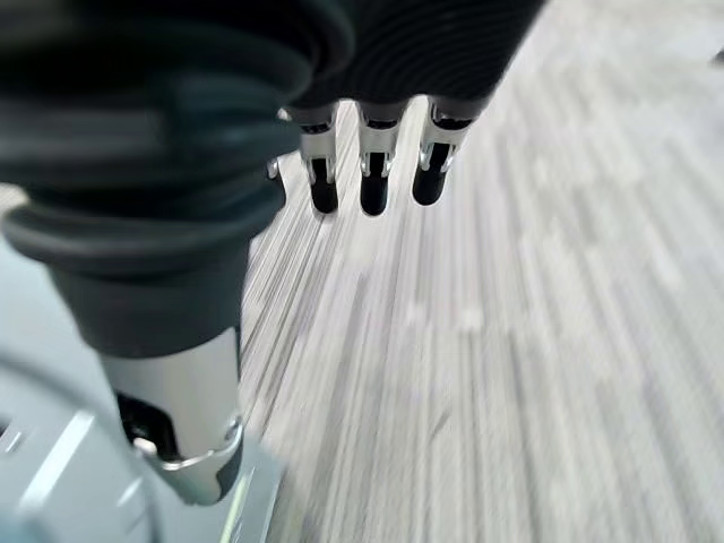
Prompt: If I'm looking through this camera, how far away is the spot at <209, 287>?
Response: The camera is 5.0 centimeters from the spot at <209, 287>.

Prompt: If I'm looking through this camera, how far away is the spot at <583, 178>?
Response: The camera is 82.4 centimeters from the spot at <583, 178>.

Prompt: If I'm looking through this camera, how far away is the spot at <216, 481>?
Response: The camera is 7.9 centimeters from the spot at <216, 481>.

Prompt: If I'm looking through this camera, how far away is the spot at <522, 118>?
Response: The camera is 100.5 centimeters from the spot at <522, 118>.

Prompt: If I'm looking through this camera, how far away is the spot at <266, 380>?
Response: The camera is 62.1 centimeters from the spot at <266, 380>.

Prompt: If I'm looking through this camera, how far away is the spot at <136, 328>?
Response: The camera is 4.9 centimeters from the spot at <136, 328>.

